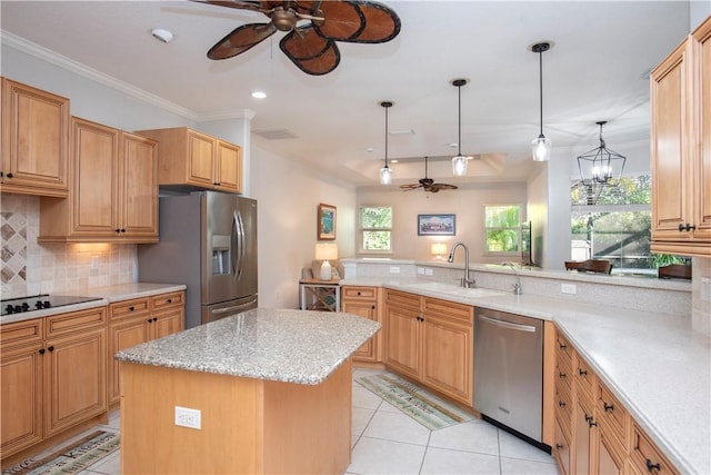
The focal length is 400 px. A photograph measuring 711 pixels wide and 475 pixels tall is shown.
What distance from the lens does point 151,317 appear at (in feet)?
10.5

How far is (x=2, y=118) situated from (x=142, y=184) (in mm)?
1183

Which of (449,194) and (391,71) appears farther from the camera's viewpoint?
(449,194)

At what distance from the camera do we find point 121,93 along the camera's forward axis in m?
3.58

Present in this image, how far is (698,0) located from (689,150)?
960 millimetres

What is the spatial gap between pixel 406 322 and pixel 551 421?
60.6 inches

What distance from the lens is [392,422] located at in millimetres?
3004

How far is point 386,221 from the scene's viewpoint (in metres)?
10.1

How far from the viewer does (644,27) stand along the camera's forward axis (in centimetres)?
259

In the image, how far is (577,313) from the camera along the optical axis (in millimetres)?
2514

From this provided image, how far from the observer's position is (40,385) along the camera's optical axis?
2.42 m

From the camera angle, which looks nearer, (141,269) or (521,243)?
(141,269)

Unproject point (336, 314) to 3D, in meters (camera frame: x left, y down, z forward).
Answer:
(0.12, 0.47, 2.41)

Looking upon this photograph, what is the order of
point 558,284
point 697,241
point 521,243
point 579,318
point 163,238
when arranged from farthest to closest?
point 521,243
point 163,238
point 558,284
point 579,318
point 697,241

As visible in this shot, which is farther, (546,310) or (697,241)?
(546,310)

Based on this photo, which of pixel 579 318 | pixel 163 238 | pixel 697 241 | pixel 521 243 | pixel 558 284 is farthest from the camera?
pixel 521 243

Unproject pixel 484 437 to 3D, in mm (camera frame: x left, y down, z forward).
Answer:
(-902, 1393, 2771)

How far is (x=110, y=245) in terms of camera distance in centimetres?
350

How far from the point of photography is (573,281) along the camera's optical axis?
2.99 meters

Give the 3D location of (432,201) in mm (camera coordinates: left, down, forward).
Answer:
(-1895, -873, 9766)

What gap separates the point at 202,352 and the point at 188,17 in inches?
82.8

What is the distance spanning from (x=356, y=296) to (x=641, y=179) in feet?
16.9

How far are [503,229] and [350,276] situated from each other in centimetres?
582
